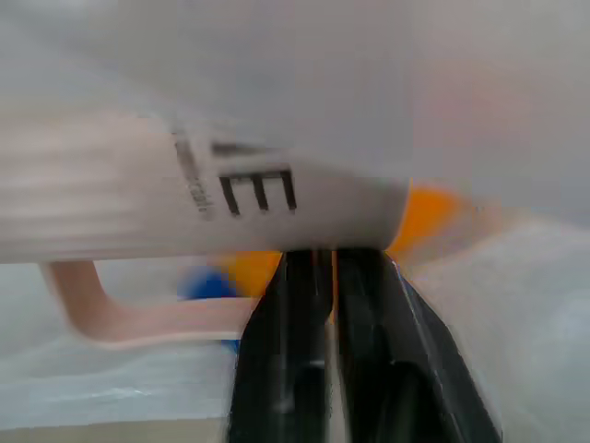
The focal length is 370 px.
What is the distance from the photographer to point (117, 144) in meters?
0.063

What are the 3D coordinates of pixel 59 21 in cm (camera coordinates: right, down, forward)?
(-6.3, -5.5, 9.8)

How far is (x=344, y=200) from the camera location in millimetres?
70

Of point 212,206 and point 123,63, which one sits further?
point 123,63

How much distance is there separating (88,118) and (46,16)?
0.063 m

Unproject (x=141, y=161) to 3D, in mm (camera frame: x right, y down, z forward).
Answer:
(-27, -11, 65)

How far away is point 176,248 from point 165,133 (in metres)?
0.026

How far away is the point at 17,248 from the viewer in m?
0.079

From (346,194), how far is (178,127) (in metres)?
0.033

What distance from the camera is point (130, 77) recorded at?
0.097 m

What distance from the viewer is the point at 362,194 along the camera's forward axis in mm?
70

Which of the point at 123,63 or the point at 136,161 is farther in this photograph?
the point at 123,63

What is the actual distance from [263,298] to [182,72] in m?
0.069

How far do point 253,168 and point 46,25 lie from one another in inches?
3.24

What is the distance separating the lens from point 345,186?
6.8 centimetres

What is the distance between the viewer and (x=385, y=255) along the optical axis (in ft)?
0.259

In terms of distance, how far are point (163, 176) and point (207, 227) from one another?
13mm

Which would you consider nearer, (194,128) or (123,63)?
(194,128)

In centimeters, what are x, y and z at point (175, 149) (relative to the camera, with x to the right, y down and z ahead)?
(-2.0, -1.3, 6.4)

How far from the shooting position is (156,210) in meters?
0.070

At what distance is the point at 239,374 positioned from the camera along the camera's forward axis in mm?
62
